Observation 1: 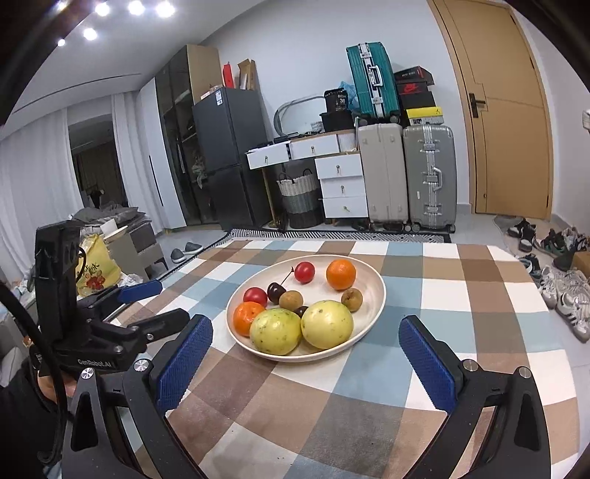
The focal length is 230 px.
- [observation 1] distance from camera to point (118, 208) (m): 1.62
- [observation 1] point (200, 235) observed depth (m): 2.73
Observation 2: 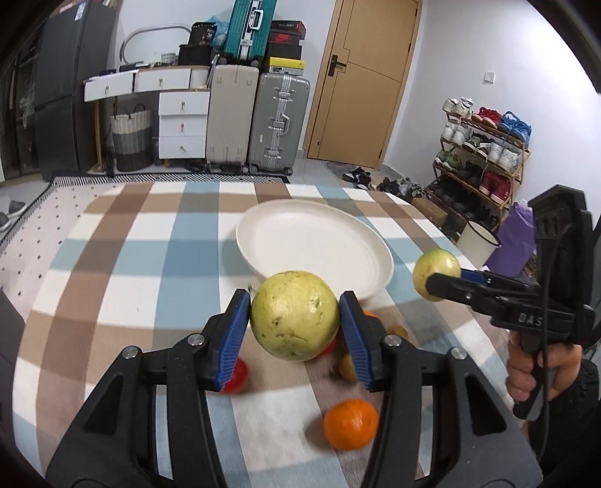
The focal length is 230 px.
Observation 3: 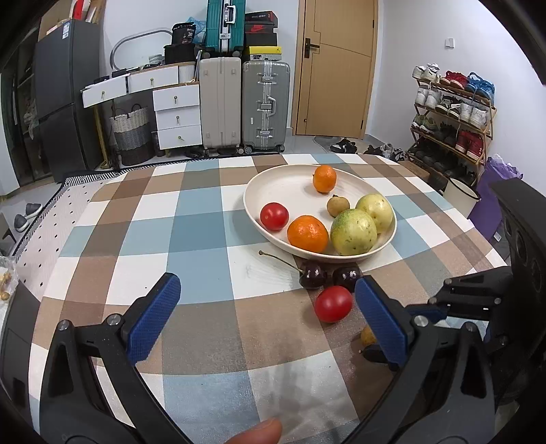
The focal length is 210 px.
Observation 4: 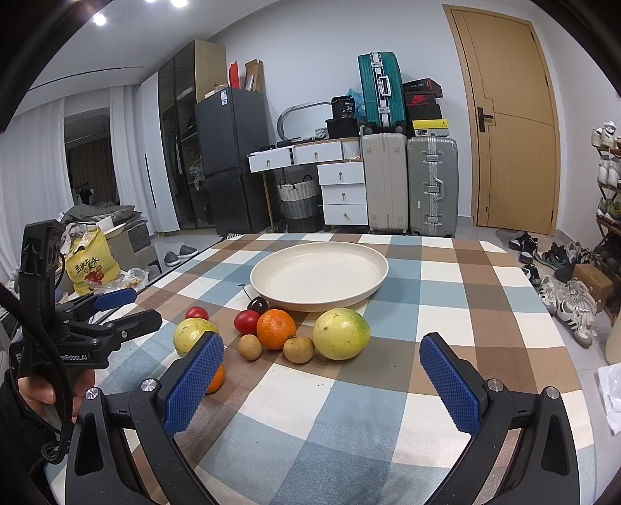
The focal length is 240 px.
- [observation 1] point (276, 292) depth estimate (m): 0.34
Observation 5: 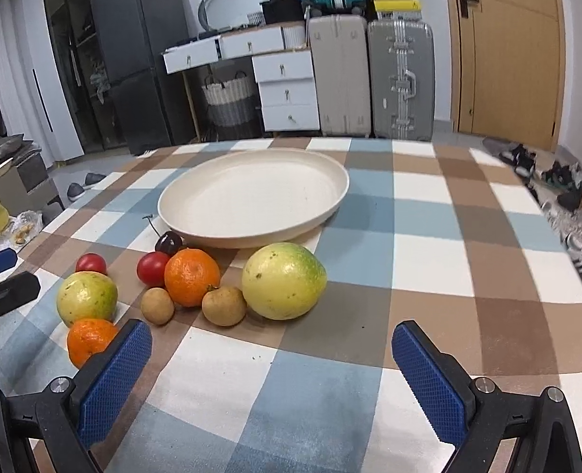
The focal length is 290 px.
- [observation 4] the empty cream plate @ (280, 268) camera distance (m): 0.44
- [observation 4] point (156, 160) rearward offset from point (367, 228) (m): 0.59
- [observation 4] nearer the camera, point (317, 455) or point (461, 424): point (461, 424)
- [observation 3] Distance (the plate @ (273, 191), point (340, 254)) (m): 0.17
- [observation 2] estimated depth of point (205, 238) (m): 0.35
